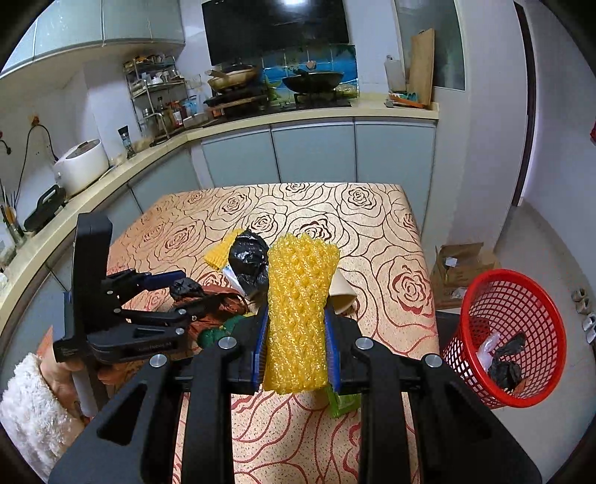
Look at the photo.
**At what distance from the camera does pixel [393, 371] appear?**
about 6.1 centimeters

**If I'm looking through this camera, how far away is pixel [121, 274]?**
about 20.6 centimeters

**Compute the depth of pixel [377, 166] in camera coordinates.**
about 95.1 centimeters

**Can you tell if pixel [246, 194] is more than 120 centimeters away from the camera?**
nope

